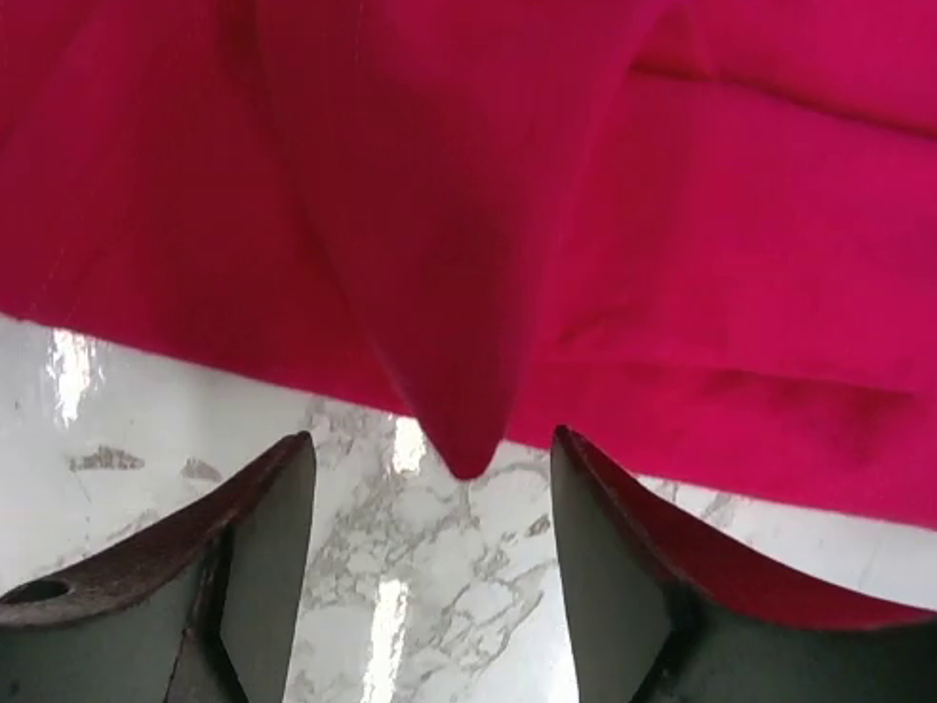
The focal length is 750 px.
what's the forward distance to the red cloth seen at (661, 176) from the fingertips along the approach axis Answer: 2.3 inches
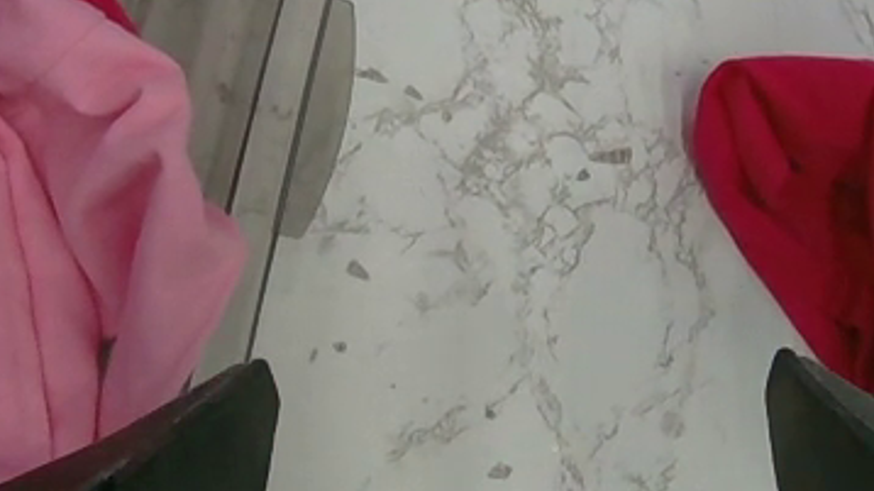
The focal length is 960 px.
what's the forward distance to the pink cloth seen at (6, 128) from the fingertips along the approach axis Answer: 5.6 inches
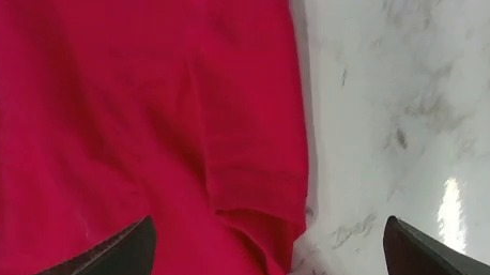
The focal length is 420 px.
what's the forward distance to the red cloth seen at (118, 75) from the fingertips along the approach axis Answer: 7.5 inches
